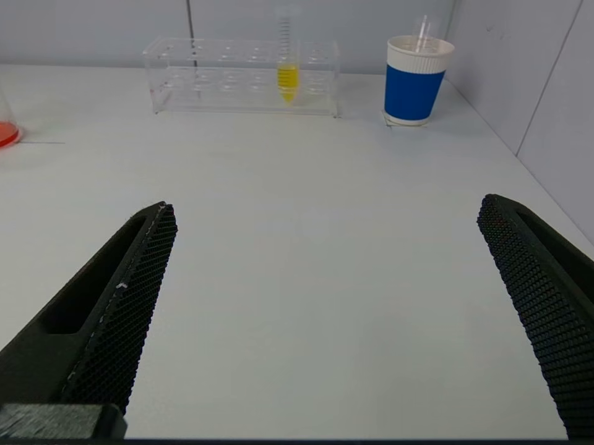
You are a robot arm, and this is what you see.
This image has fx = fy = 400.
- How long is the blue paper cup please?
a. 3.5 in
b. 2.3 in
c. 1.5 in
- a. 3.5 in
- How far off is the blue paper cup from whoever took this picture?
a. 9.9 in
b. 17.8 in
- b. 17.8 in
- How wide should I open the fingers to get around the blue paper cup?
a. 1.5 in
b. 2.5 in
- b. 2.5 in
